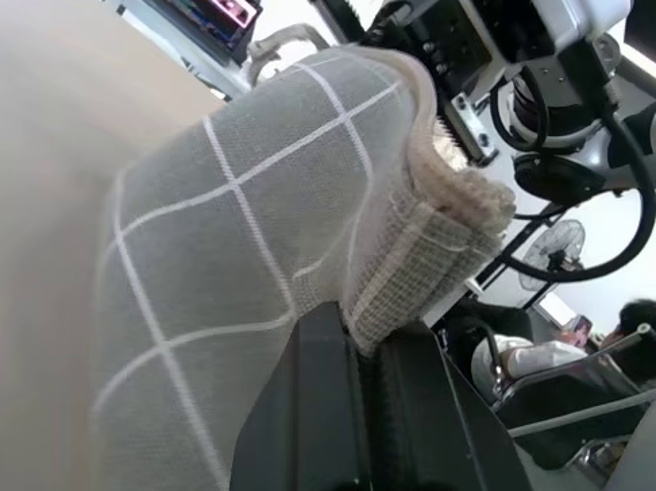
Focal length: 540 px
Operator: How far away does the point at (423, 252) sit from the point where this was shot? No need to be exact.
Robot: 3 in
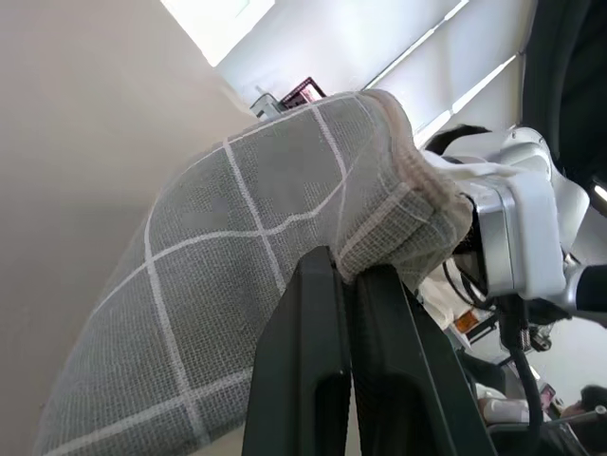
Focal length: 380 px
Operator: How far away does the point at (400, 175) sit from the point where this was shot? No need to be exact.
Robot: 3 in
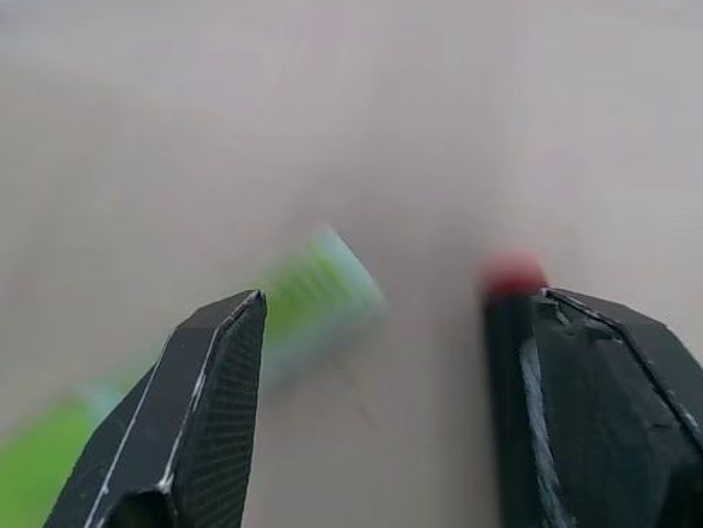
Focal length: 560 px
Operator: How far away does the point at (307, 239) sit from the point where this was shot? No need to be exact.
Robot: 6 in
